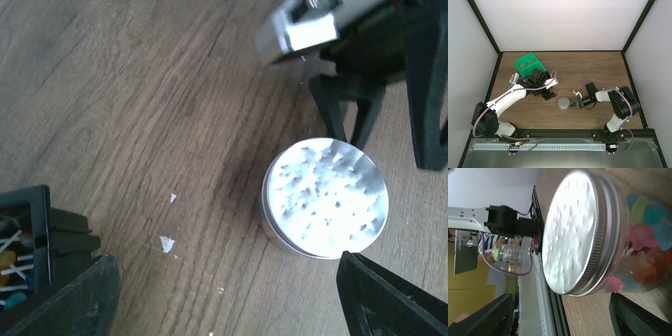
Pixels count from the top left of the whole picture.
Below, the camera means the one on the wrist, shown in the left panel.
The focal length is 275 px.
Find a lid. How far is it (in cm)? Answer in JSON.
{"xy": [324, 200], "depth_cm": 17.7}
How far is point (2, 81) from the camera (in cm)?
27.5
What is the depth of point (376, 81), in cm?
23.1
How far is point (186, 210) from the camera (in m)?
0.245
